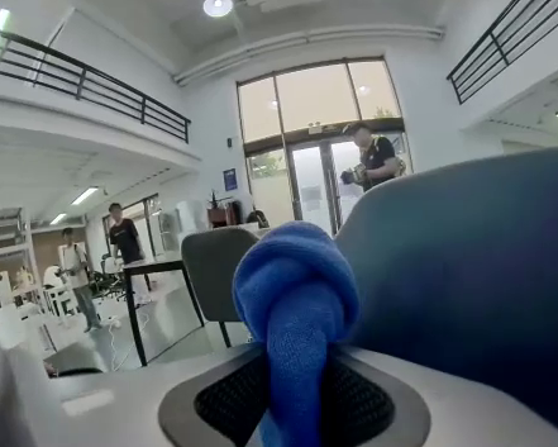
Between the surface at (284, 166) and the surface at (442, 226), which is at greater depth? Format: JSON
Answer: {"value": "surface at (284, 166)"}
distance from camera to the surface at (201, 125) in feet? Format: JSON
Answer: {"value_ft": 13.1}
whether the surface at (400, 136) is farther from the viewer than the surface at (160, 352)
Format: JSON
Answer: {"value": true}
